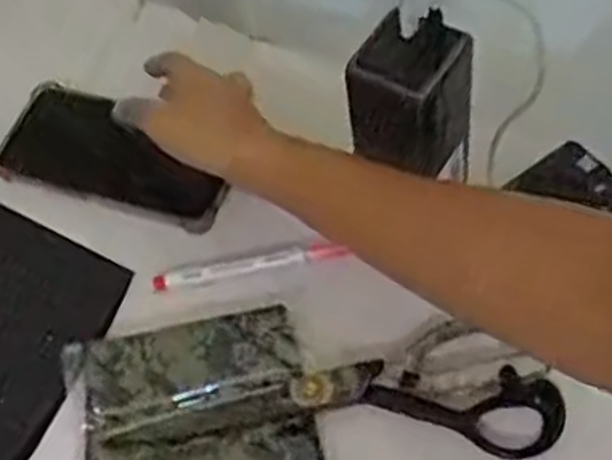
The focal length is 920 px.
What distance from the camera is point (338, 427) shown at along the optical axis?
49.2cm

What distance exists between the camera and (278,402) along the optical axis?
502mm

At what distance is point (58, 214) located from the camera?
60.5 cm

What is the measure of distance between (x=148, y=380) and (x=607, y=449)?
0.827 ft

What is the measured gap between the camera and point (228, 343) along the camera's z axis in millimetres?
521

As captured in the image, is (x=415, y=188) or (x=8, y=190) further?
(x=8, y=190)

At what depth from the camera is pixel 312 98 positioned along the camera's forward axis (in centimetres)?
67.8

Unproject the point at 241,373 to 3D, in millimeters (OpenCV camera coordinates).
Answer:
(-36, 81, 516)

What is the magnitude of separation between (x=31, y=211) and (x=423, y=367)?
0.283 meters

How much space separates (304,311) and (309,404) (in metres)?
0.063

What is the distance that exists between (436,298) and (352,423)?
0.093m

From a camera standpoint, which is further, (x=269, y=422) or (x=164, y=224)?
(x=164, y=224)

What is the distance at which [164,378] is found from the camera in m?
0.524

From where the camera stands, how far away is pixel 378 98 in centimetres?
48.5

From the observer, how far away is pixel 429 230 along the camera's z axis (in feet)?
1.423

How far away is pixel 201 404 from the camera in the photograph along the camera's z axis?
0.512 metres

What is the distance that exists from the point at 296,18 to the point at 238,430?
0.420 metres

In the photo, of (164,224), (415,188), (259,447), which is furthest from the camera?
(164,224)

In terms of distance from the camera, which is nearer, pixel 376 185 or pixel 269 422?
pixel 376 185

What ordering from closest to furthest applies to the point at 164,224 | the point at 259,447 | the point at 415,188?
the point at 415,188 → the point at 259,447 → the point at 164,224

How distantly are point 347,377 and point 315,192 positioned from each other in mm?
106

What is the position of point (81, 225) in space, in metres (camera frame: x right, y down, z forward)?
(-0.146, -0.002, 0.598)

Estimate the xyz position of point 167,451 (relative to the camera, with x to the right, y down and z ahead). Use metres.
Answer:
(-0.074, 0.119, 0.493)
